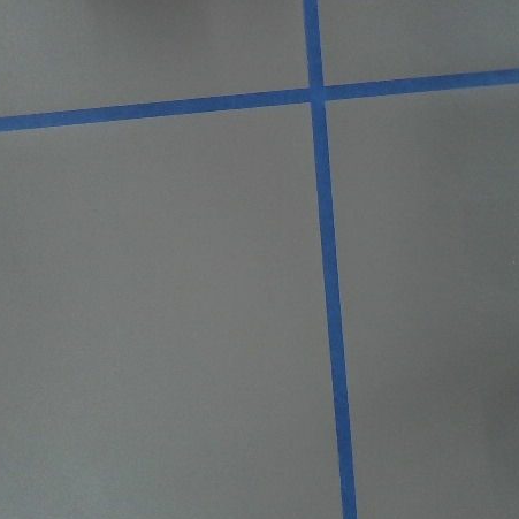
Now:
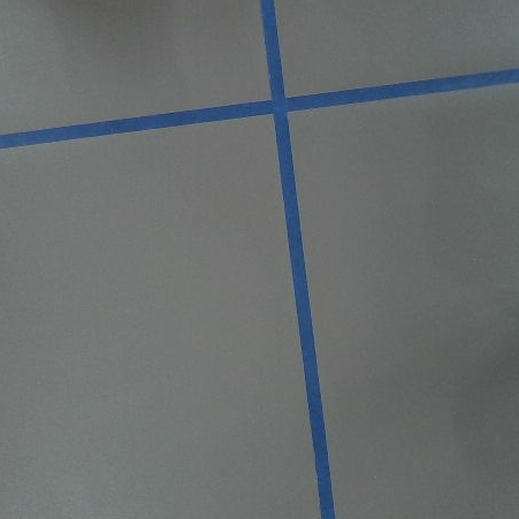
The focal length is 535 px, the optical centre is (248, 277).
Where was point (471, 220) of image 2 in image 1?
[512, 221]
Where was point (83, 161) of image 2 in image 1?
[110, 145]
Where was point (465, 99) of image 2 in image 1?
[512, 94]
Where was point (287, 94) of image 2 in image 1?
[325, 83]
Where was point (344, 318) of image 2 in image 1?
[376, 318]
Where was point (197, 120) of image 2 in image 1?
[230, 106]
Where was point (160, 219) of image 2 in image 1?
[188, 208]
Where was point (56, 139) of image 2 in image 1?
[83, 121]
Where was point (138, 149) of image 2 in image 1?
[168, 134]
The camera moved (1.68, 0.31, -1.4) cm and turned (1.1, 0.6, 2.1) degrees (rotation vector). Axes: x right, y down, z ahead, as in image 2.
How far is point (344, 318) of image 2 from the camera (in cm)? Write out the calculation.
In image 1: (376, 318)
Lens distortion: small
Corrected for the turn = (376, 318) rotated by (-1.1, -0.6, -2.1) degrees = (372, 324)
Shift in x = 372 - 344 = 28 px
Pixels from centre = 372 - 248 = 124 px
Depth = (focal length · move right - pixels from centre · move ahead) / shift = (535 · 1.68 - 124 · (-1.4)) / 28 = (898.8 - (-173.6)) / 28 = 1072.4 / 28 = 38.3 cm
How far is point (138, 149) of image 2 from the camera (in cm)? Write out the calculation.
In image 1: (168, 134)
Lens distortion: small
Corrected for the turn = (168, 134) rotated by (-1.1, -0.6, -2.1) degrees = (158, 148)
Shift in x = 158 - 138 = 20 px
Pixels from centre = 158 - 248 = -90 px
Depth = (focal length · move right - pixels from centre · move ahead) / shift = (535 · 1.68 - (-90) · (-1.4)) / 20 = (898.8 - 126) / 20 = 772.8 / 20 = 38.6 cm
